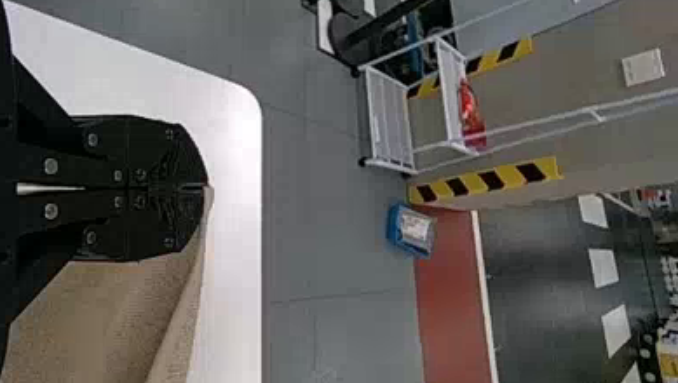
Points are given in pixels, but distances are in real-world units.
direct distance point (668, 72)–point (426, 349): 1.68 meters
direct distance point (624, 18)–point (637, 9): 0.05 meters
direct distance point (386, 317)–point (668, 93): 1.44 meters
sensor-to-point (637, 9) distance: 1.57 meters
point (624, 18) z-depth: 1.60 meters
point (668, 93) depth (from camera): 1.26 meters
